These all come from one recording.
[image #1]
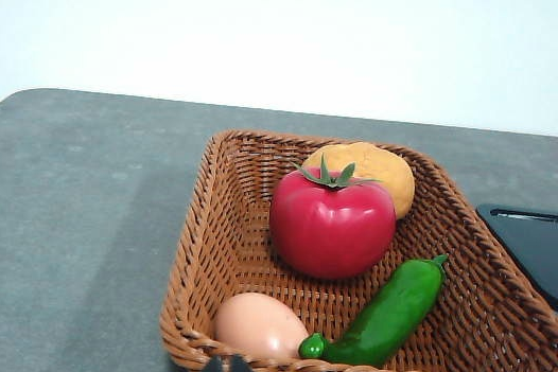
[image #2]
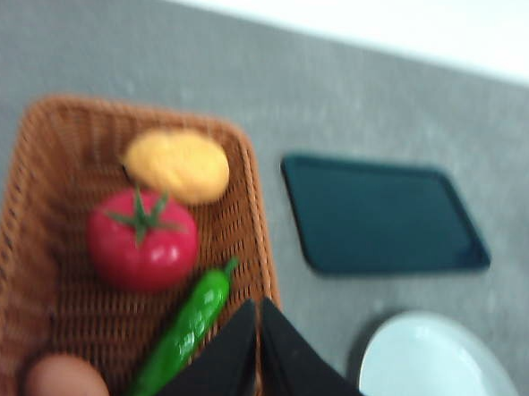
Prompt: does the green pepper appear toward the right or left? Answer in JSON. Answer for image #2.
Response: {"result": "left"}

